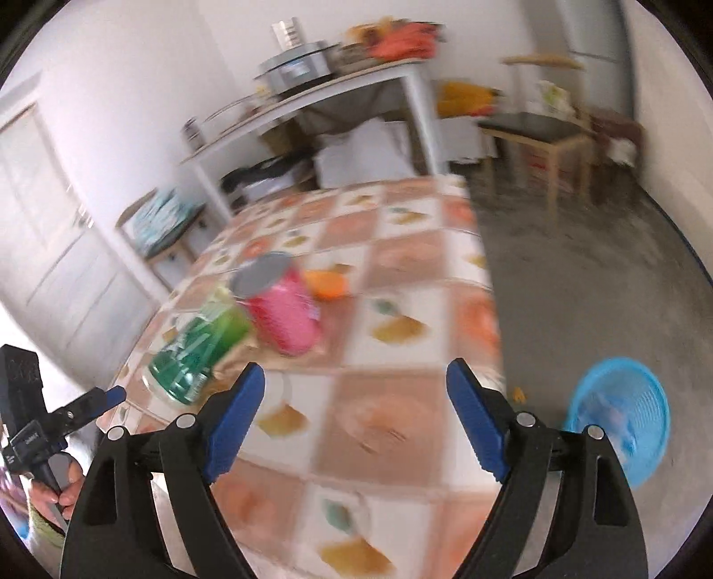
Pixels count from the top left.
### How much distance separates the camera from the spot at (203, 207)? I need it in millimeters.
1359 mm

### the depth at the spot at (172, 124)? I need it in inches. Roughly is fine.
54 in

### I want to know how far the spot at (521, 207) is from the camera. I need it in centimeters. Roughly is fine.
104 cm

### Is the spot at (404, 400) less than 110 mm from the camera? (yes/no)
no

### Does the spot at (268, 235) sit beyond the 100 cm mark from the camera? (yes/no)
no

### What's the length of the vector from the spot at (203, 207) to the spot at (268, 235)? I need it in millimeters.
1160 mm

